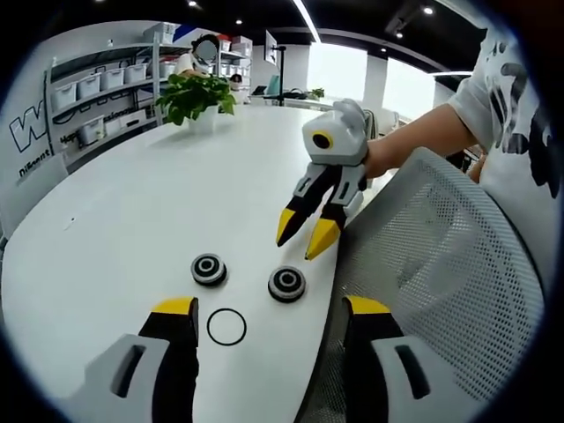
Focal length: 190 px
depth reading for the spot at (152, 88) - 1.80 m
nearest pick (the spot at (315, 360), the spot at (141, 121)) - the spot at (315, 360)
deeper of the spot at (178, 233) and the spot at (258, 159) - the spot at (258, 159)
3D dist the spot at (258, 159) to the spot at (178, 233) - 0.31 m
depth reading for the spot at (333, 89) - 4.06 m
the spot at (285, 241) distance from viewpoint - 0.23 m
estimated 3D distance, the spot at (333, 89) to the spot at (285, 241) - 5.32 m
